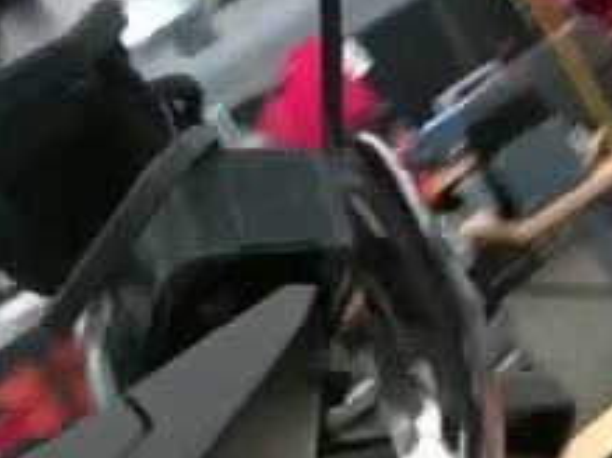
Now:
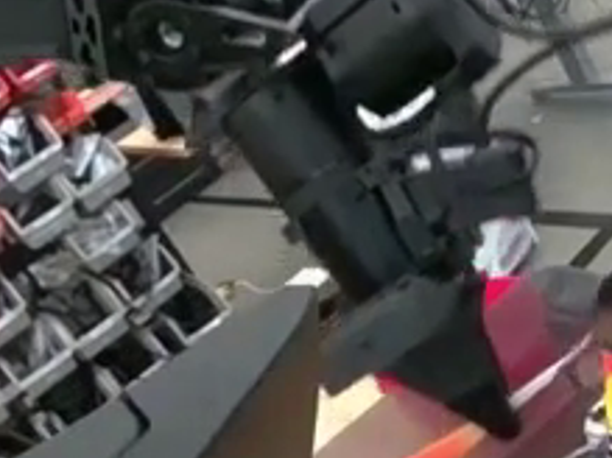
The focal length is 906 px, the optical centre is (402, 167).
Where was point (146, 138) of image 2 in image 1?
[488, 219]
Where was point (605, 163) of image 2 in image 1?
out of view
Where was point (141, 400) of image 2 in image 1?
on the gripper
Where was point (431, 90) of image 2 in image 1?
moved
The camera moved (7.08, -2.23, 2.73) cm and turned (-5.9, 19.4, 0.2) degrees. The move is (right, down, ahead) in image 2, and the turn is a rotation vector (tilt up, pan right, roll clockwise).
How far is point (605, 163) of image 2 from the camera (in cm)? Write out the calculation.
Same point in image 1: out of view, so can't triangulate
Depth by eye ≈ 285.0 cm
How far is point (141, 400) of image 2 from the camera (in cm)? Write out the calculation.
Same point in image 1: it moves with the camera, so can't triangulate
Depth by eye ≈ 7.3 cm
